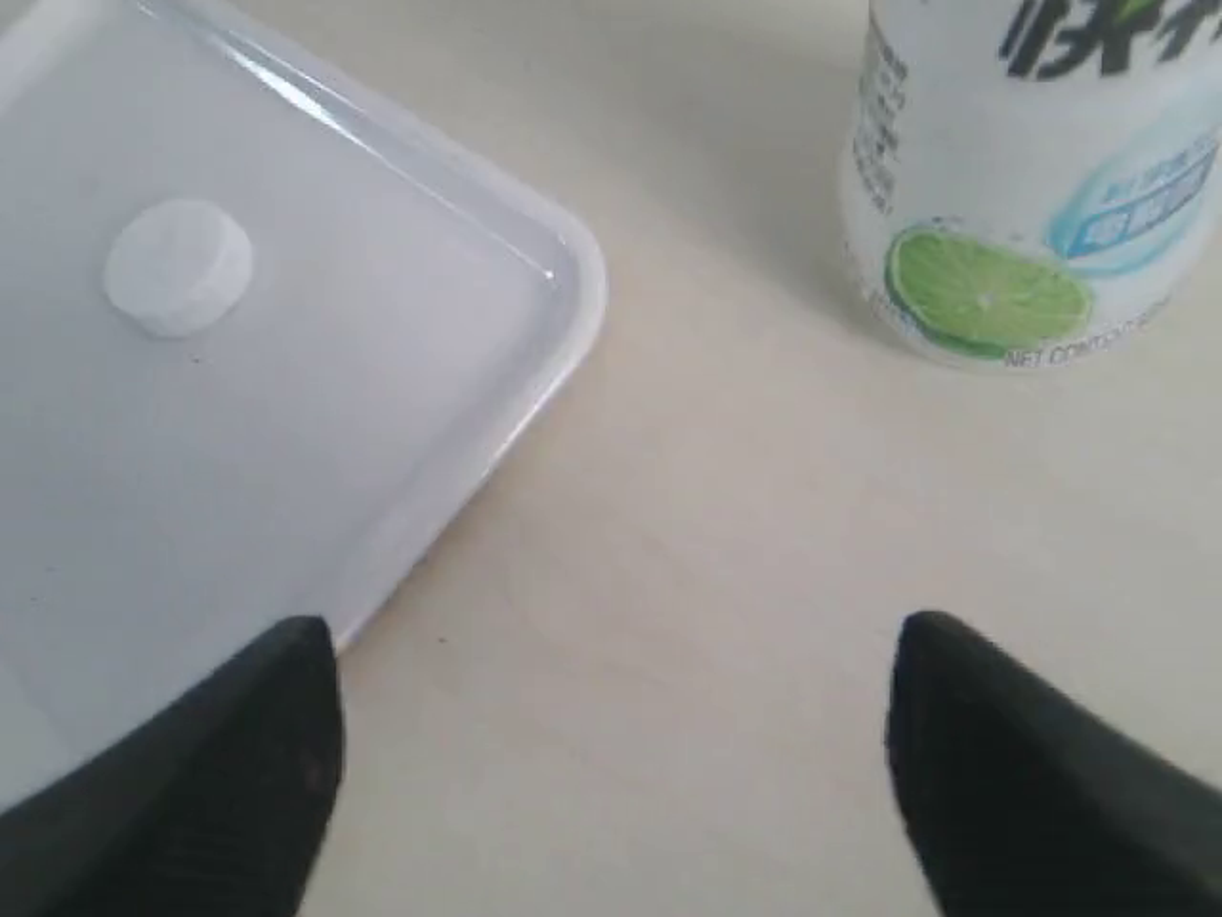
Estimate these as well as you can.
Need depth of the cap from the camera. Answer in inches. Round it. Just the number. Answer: 11
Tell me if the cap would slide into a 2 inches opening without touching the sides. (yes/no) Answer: Yes
